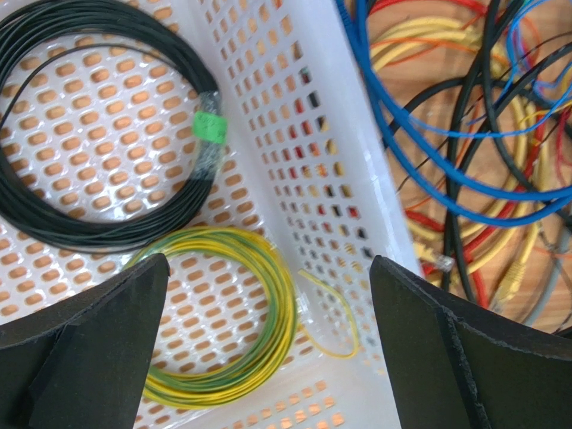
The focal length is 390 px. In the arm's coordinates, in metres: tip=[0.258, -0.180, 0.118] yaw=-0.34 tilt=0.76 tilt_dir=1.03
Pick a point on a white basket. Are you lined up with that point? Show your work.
White basket: at (99, 140)
Spot straight below the gripper: (239, 226)
Offset right in the picture ≈ -0.083 m
Offset up in the picture ≈ 0.052 m
Picture right, in the arm's axes = (cos(yaw), sin(yaw)) = (cos(-0.34), sin(-0.34)) = (0.943, -0.333)
Picture up, in the arm's axes = (-sin(yaw), cos(yaw)) = (0.333, 0.943)
Move = offset right * picture right + offset up * picture up = -0.083 * (0.943, -0.333) + 0.052 * (0.333, 0.943) = (-0.061, 0.077) m
Target = tip + move = (0.258, -0.180) + (-0.061, 0.077) = (0.197, -0.103) m
Distance to move = sqrt((-0.061)^2 + 0.077^2) = 0.098 m
Lined up (within 0.02 m)? 0.098 >= 0.02, so no
